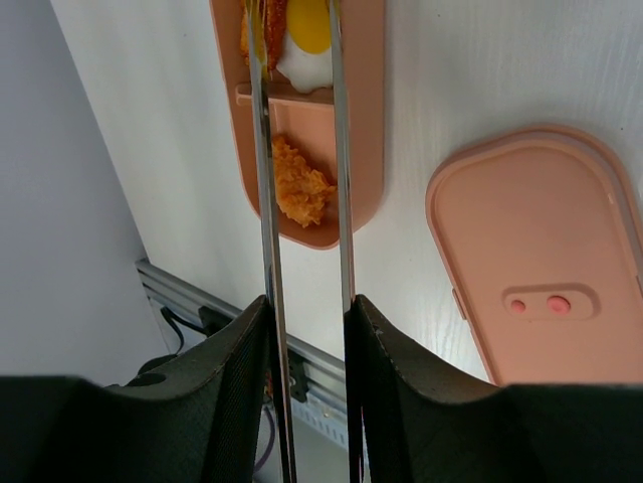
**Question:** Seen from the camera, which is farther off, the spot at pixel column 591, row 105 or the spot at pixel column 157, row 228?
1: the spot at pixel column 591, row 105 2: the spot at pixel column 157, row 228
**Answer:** 2: the spot at pixel column 157, row 228

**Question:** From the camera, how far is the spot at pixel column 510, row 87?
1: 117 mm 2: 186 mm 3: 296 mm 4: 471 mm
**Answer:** 2: 186 mm

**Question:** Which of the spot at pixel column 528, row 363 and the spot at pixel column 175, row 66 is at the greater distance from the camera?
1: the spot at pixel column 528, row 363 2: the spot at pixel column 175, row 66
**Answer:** 2: the spot at pixel column 175, row 66

